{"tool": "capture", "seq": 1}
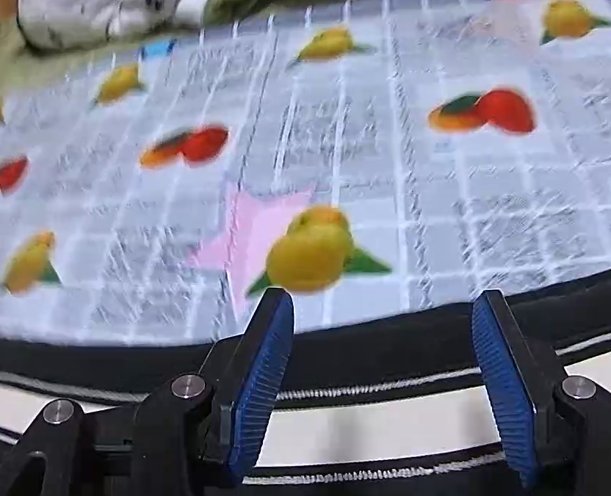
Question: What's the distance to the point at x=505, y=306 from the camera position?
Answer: The distance between the lens and the point at x=505, y=306 is 4.1 inches.

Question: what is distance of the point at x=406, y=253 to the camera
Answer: The point at x=406, y=253 appears at a camera distance of 10.3 inches.

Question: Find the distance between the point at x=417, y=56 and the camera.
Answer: The point at x=417, y=56 is at a depth of 14.7 inches.

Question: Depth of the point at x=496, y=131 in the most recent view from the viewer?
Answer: The camera sees the point at x=496, y=131 in the most recent view at a depth of 11.8 inches.

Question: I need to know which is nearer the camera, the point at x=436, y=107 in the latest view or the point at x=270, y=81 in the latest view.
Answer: Measured from the camera, the closer of the point at x=436, y=107 in the latest view and the point at x=270, y=81 in the latest view is the point at x=436, y=107 in the latest view.

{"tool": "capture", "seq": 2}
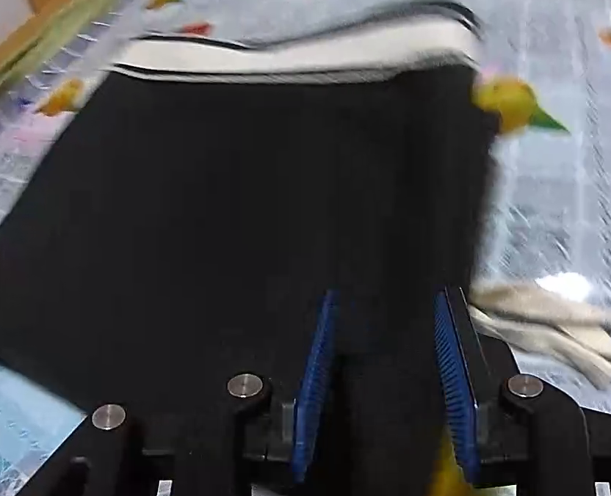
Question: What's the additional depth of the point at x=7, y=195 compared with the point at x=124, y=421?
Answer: From the camera, the point at x=7, y=195 is more distant than the point at x=124, y=421 by 12.2 inches.

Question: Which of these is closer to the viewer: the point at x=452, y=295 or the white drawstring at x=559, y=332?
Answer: Comparing the point at x=452, y=295 and the white drawstring at x=559, y=332, the smaller distance from the camera belongs to the point at x=452, y=295.

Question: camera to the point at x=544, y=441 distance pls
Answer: In this image, the depth of the point at x=544, y=441 is roughly 2.4 inches.

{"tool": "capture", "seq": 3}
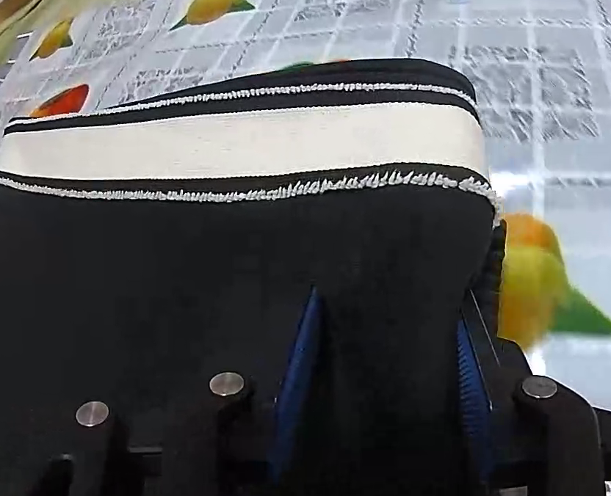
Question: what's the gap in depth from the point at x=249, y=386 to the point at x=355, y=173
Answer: Along the depth axis, the point at x=355, y=173 lies beyond the point at x=249, y=386 by 1.9 inches.

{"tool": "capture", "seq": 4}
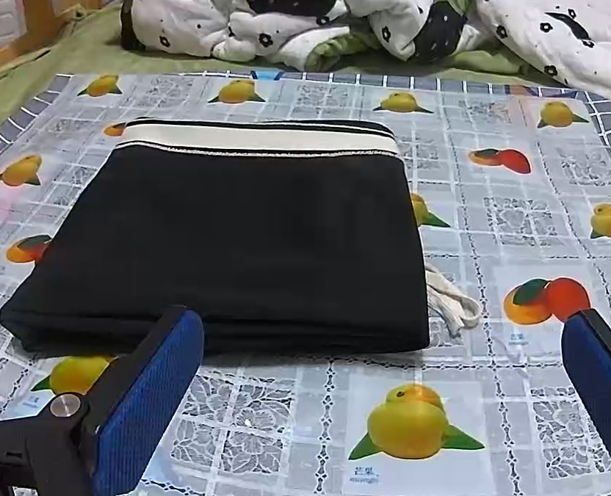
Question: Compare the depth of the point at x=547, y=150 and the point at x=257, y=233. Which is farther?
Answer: Of the pair the point at x=547, y=150 and the point at x=257, y=233, the one farther out is the point at x=547, y=150.

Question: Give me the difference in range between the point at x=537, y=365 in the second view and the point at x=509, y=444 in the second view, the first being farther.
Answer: The depth of the point at x=537, y=365 in the second view exceeds that of the point at x=509, y=444 in the second view by 4.2 inches.

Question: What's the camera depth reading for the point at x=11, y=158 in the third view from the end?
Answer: The distance from the camera to the point at x=11, y=158 in the third view from the end is 17.2 inches.

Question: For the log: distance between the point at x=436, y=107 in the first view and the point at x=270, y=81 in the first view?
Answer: A straight line from the point at x=436, y=107 in the first view to the point at x=270, y=81 in the first view would be 6.4 inches long.

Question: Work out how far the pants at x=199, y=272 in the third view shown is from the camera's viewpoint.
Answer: The range from the camera to the pants at x=199, y=272 in the third view shown is 5.6 inches.

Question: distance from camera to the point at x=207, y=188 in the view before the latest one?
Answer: The camera depth at the point at x=207, y=188 in the view before the latest one is 5.9 inches.

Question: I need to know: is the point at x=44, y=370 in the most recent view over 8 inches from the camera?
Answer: Yes.

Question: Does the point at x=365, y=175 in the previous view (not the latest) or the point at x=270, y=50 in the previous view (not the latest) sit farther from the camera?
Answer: Of the point at x=365, y=175 in the previous view (not the latest) and the point at x=270, y=50 in the previous view (not the latest), the camera is farther from the point at x=270, y=50 in the previous view (not the latest).

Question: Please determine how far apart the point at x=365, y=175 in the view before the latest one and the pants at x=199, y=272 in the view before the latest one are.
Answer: distance from the point at x=365, y=175 in the view before the latest one to the pants at x=199, y=272 in the view before the latest one is roughly 2.4 inches

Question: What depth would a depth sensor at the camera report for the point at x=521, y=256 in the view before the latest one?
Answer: The point at x=521, y=256 in the view before the latest one has a depth from the camera of 6.5 inches.

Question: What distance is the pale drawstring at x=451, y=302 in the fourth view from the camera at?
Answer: Relative to the camera, the pale drawstring at x=451, y=302 in the fourth view sits at a depth of 14.2 inches.

